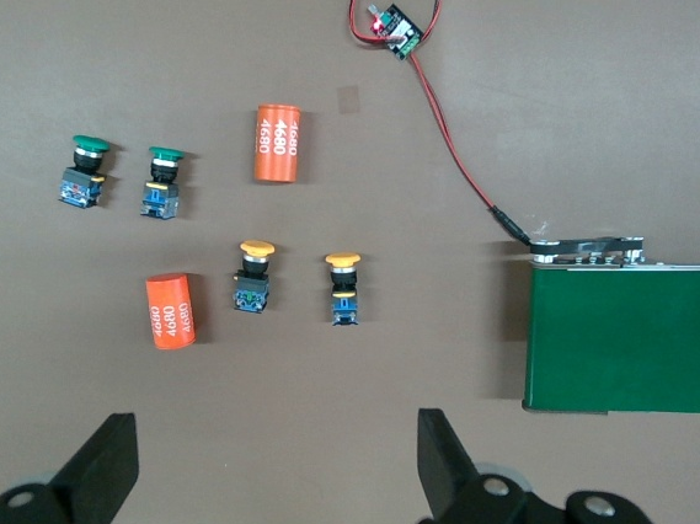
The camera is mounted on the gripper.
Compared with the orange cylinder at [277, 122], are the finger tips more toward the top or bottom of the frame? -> bottom
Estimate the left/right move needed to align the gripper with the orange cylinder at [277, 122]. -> left 2.5 cm
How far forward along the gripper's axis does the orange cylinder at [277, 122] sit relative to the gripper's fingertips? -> 34.9 cm
